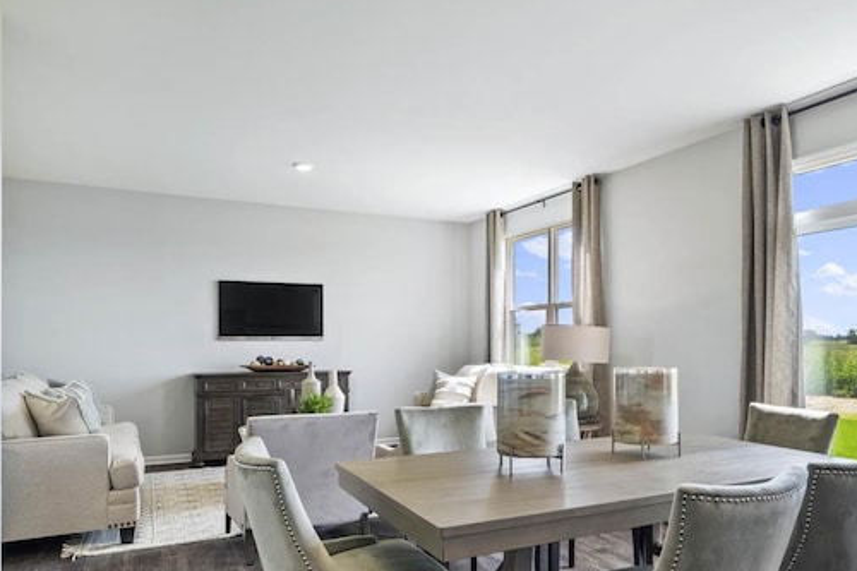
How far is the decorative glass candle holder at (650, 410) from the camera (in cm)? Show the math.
Edges: (646, 367), (646, 452)
Physical size ≈ 30.8 cm
Size in pixels = 452 - 367 = 85 px
Focal length ≈ 640 px
Distance from the camera = focal length · physical size / size in pixels = 640 · 30.8 / 85 = 231.9 cm
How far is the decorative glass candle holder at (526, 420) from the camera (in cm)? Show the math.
Edges: (511, 369), (510, 474)
Physical size ≈ 33.1 cm
Size in pixels = √((511 - 510)² + (474 - 369)²) = 105 px
Distance from the camera = focal length · physical size / size in pixels = 640 · 33.1 / 105 = 201.8 cm
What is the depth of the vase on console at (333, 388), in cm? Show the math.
Edges: (329, 370), (342, 413)
Physical size ≈ 28.8 cm
Size in pixels = √((342 - 329)² + (413 - 370)²) = 45 px
Distance from the camera = focal length · physical size / size in pixels = 640 · 28.8 / 45 = 409.6 cm
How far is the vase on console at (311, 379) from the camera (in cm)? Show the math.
Edges: (311, 364), (310, 396)
Physical size ≈ 20.8 cm
Size in pixels = √((311 - 310)² + (396 - 364)²) = 32 px
Distance from the camera = focal length · physical size / size in pixels = 640 · 20.8 / 32 = 416.0 cm
